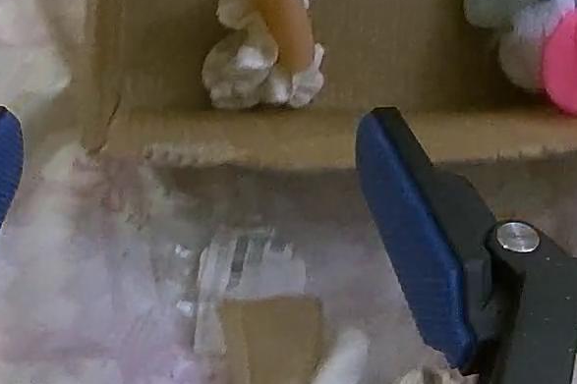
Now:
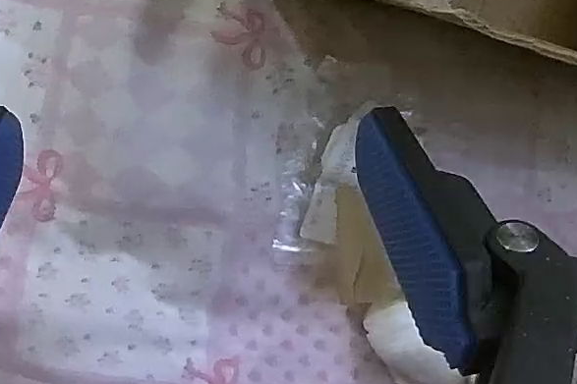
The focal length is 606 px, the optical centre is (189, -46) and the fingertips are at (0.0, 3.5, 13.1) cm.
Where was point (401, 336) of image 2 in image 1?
out of view
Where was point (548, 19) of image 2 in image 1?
[434, 78]
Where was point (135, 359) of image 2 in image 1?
out of view
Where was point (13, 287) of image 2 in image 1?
out of view
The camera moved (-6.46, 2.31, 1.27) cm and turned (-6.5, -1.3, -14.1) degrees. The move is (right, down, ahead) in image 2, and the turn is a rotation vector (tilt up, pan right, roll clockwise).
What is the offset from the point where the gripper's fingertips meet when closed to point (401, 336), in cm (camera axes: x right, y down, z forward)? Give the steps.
Same point in image 1: out of view, so can't triangulate
Estimated depth ~ 16.4 cm
Right of the camera ~ 7.1 cm
Down from the camera ~ 12.8 cm
From the fingertips = (right, down, depth) - fingertips = (7.1, 12.8, 16.4) - (0.0, 3.5, 13.1) = (7.1, 9.3, 3.3) cm
Between the fingers? no
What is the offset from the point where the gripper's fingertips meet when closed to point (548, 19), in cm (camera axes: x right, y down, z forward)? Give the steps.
Same point in image 1: (434, 78)
Lens distortion: too large to triangulate
Estimated depth ~ 24.0 cm
Right of the camera ~ 16.3 cm
Down from the camera ~ 3.0 cm
From the fingertips = (right, down, depth) - fingertips = (16.3, 3.0, 24.0) - (0.0, 3.5, 13.1) = (16.3, -0.5, 10.9) cm
Between the fingers? no
